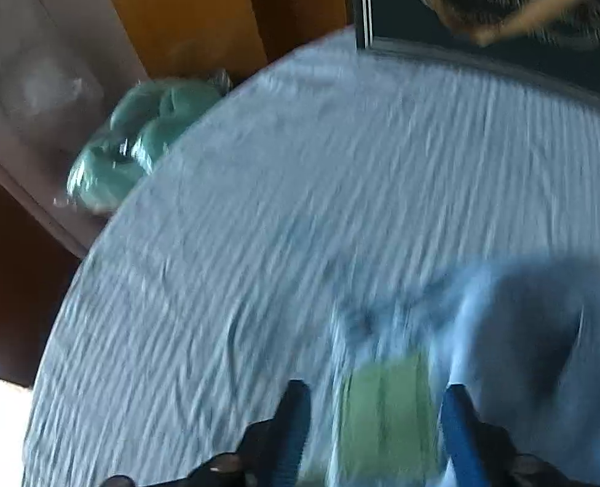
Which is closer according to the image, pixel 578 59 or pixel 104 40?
pixel 578 59

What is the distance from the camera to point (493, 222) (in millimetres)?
222

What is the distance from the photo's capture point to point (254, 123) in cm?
31.3

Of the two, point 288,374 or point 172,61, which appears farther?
point 172,61

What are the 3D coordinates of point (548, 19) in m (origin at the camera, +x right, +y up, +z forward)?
(0.172, 0.179, 0.202)

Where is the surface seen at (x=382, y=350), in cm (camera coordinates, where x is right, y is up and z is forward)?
(4.3, -5.7, 19.2)

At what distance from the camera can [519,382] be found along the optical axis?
0.15 meters

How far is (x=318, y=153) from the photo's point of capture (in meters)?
0.28

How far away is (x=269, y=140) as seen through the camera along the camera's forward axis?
0.30 m

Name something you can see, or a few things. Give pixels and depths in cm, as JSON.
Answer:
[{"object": "striped bed sheet", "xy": [312, 188], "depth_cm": 26.4}, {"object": "striped bedsheet", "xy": [281, 201], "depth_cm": 26.4}]

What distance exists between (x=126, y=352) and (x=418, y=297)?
7.64 inches

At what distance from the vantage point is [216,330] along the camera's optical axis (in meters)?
0.23

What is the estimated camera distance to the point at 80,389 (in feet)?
0.75

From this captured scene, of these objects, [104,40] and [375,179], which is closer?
[375,179]

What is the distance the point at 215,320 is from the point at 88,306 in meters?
0.12

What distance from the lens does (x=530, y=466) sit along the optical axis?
61 millimetres

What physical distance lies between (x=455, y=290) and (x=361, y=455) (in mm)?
103

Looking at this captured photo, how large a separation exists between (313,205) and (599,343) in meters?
0.20
